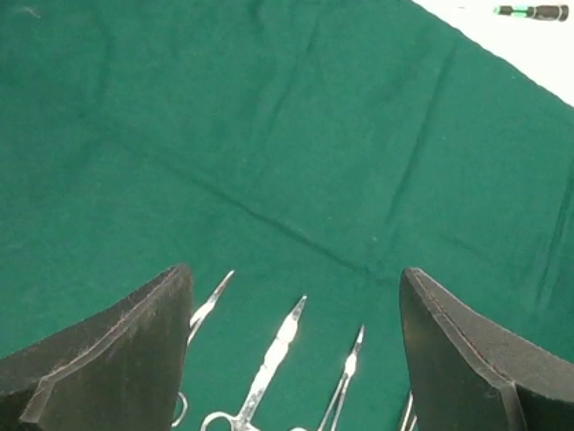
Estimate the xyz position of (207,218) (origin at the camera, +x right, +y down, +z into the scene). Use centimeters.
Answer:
(-6.5, 0.2, 44.9)

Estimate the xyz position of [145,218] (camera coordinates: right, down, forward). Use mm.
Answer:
(-112, 2, 436)

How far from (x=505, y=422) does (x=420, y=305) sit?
0.055 meters

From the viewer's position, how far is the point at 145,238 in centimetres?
43.2

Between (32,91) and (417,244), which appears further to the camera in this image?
(417,244)

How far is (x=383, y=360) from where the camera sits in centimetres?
45.6

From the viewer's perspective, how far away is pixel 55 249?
41.4 cm

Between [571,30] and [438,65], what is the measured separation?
204 mm

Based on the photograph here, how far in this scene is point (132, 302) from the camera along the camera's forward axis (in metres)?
0.118

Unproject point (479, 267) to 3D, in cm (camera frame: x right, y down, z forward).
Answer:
(18.4, 5.0, 50.3)

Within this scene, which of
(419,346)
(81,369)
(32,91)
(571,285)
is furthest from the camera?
(571,285)

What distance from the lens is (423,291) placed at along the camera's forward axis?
0.122 m

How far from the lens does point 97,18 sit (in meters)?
0.467

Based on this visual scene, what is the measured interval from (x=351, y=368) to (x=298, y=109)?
233mm

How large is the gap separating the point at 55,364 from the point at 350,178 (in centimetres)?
42.0

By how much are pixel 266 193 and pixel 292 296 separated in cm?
9.1

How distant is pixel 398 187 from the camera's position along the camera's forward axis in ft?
1.644

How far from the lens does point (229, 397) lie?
0.418 m

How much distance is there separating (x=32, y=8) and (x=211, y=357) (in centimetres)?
32.1

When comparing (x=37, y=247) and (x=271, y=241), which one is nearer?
(x=37, y=247)

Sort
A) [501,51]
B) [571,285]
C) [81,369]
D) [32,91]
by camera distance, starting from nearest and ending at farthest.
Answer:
1. [81,369]
2. [32,91]
3. [571,285]
4. [501,51]

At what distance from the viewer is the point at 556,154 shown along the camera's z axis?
56.3cm

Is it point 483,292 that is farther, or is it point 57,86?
point 483,292
